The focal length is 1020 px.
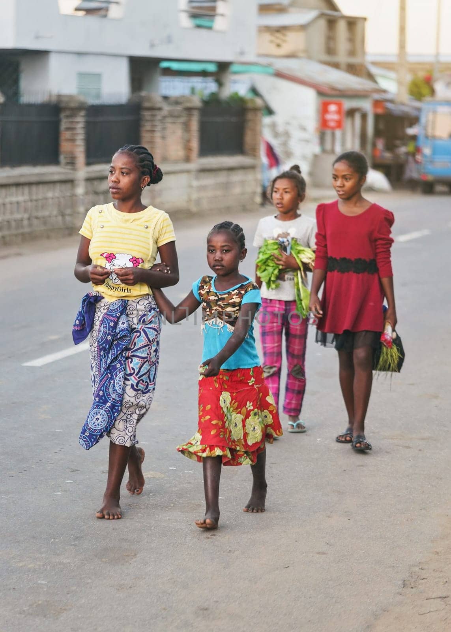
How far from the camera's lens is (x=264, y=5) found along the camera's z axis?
43094 millimetres

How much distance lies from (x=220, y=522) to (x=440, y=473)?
1.46 m

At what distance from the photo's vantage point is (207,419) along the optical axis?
4.62m

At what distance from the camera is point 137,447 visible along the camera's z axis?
205 inches

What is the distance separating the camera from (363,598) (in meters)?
3.85

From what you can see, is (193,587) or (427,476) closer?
(193,587)

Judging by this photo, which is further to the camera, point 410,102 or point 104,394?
point 410,102

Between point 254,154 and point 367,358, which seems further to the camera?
point 254,154

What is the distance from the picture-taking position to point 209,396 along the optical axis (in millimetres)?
4633

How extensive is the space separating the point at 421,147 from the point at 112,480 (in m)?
28.2

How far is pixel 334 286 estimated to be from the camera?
5879 mm

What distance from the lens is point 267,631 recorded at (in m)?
3.55

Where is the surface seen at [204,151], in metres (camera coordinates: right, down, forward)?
(-0.48, -3.67, 22.70)

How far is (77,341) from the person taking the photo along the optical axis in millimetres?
4863

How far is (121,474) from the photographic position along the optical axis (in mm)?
4715

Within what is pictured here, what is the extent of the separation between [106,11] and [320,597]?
20384mm

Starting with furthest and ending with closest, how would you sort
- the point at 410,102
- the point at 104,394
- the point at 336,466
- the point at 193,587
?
the point at 410,102
the point at 336,466
the point at 104,394
the point at 193,587

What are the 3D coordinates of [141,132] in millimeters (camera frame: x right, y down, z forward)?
(-1683, -3652, 20234)

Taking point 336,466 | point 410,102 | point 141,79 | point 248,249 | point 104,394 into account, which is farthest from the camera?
point 410,102

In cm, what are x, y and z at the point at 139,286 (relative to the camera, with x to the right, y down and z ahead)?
(-39, -14, 468)

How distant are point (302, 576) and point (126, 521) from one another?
3.21 feet

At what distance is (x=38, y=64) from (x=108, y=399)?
17.0m

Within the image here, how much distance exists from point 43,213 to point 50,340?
314 inches
